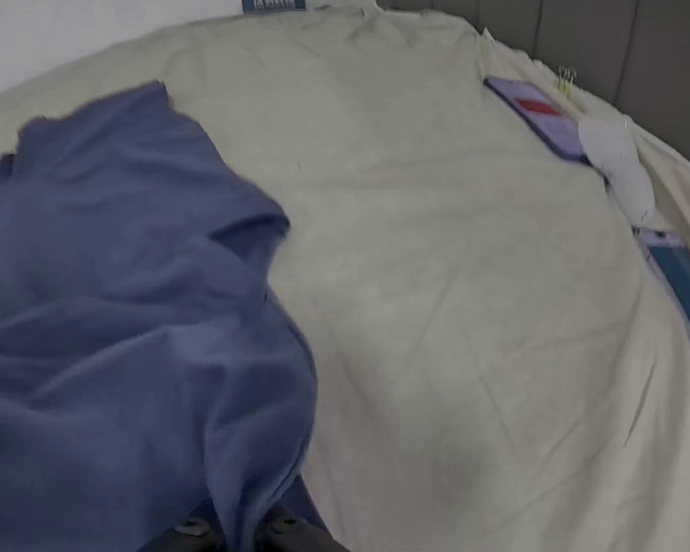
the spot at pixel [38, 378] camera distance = 4.8 inches
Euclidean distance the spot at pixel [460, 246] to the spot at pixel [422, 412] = 4.0 inches
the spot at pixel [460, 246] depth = 8.1 inches
